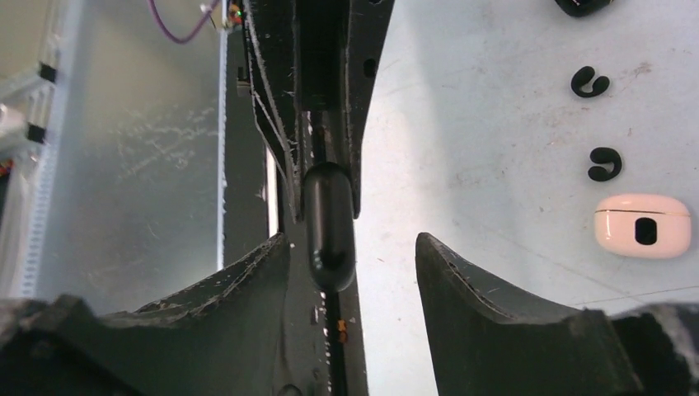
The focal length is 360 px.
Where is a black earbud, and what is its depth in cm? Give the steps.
Position in the image: (602, 156)
Endpoints: (603, 181), (607, 147)
Apparent size = √((607 - 603)² + (181 - 147)²) = 34 px
True size ≈ 2.6 cm
Depth = focal length × true size / apparent size = 360 × 2.6 / 34 = 27.5 cm
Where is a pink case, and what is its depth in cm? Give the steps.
Position in the image: (630, 214)
Endpoints: (642, 194), (642, 257)
Apparent size = 257 - 194 = 63 px
True size ≈ 4.4 cm
Depth = focal length × true size / apparent size = 360 × 4.4 / 63 = 25.1 cm
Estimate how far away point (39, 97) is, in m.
0.643
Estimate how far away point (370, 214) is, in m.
0.344
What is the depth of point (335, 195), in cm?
17.1
